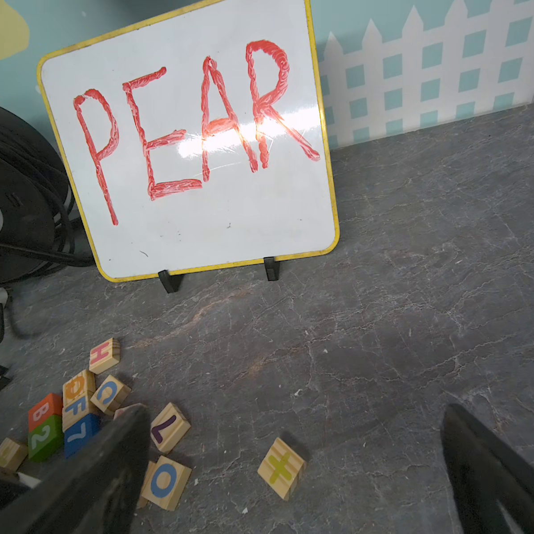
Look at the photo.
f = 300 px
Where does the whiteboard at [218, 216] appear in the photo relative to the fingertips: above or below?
The whiteboard at [218, 216] appears above the fingertips in the photo.
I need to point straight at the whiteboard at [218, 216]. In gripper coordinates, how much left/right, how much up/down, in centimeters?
Aligning the claw with the whiteboard at [218, 216] in the tool frame takes 10.3 centimeters to the left and 3.9 centimeters down.
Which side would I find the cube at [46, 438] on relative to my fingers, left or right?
Horizontally, the cube at [46, 438] is offset from the gripper to the left.
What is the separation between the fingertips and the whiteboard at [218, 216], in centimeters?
Straight-line range from the fingertips to the whiteboard at [218, 216]: 32.6 centimeters.
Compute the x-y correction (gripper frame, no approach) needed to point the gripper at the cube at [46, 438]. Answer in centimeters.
The alignment correction needed for the cube at [46, 438] in the gripper's frame is 26.9 centimeters to the left and 21.6 centimeters down.
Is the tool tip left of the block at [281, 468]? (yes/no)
No
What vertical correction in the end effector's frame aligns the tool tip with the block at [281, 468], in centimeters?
The up/down offset of the block at [281, 468] from the tool axis, in gripper coordinates, is 16.6 centimeters down.
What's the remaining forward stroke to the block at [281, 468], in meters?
For the fingertips to be even with the block at [281, 468], the arm must advance 0.085 meters.
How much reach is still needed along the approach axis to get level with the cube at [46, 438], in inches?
Along the gripper's pointing direction, the cube at [46, 438] lies ahead of the fingertips by 5.6 inches.
